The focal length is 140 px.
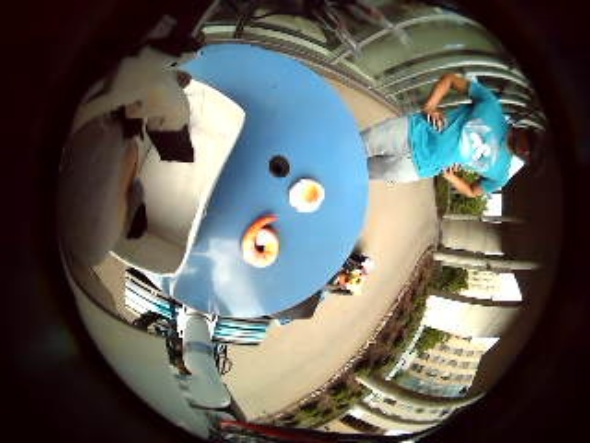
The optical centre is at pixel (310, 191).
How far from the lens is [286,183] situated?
0.45 metres

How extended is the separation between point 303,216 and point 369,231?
1846mm

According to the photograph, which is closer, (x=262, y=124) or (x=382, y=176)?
(x=262, y=124)

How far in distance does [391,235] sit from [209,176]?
304.2cm

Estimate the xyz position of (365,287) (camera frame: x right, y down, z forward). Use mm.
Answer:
(1013, 1472, 2086)

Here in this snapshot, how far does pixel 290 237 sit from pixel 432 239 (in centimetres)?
841.9

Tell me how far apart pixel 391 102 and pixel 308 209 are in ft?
11.30

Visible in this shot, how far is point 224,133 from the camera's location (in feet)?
1.01

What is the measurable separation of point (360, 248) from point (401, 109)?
136.46 inches

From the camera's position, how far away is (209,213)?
0.32 m

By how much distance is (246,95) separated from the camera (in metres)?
0.35

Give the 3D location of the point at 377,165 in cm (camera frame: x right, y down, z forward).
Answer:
(43.8, -23.9, 80.8)

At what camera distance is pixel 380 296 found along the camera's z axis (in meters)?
2.52

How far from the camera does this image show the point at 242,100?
34.6 centimetres

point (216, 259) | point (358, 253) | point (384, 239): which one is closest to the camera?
point (216, 259)

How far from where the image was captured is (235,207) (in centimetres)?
36.0

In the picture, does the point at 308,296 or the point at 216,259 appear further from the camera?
the point at 308,296

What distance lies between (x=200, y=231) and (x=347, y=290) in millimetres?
1597

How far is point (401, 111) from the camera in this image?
8.614ft

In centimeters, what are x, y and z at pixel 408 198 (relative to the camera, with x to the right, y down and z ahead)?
(259.6, -11.6, 309.5)

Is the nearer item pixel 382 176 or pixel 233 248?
pixel 233 248

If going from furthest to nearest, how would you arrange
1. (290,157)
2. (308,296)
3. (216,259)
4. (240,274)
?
(308,296) → (290,157) → (240,274) → (216,259)

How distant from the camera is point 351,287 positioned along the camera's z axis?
4.543 feet
